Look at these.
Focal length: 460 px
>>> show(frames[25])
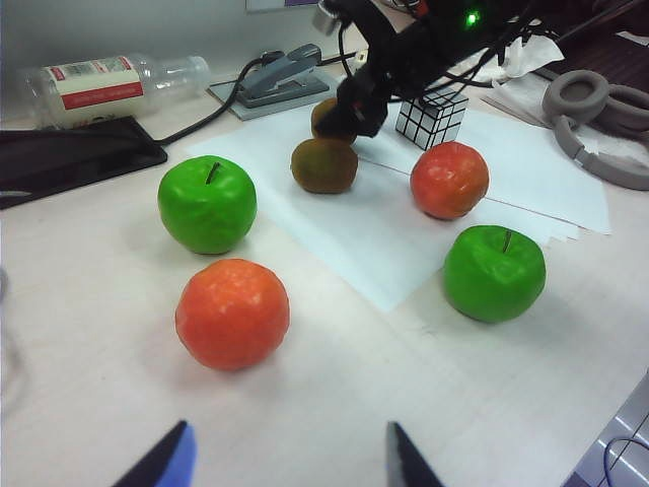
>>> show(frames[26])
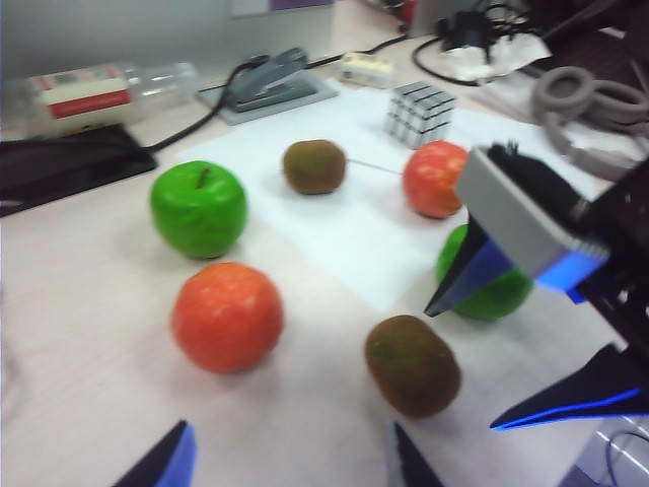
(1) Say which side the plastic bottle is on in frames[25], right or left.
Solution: left
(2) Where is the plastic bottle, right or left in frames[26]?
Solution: left
